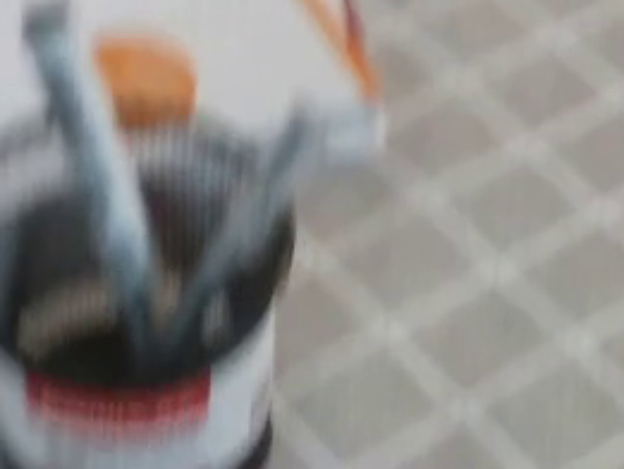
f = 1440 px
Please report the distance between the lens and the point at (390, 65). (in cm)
53.9 cm

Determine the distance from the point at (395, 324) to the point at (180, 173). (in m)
0.103 m

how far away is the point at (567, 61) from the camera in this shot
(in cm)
54.5 cm

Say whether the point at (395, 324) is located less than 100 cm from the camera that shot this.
yes

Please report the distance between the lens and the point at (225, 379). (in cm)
37.1 cm

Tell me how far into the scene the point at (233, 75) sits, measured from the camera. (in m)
0.496 m

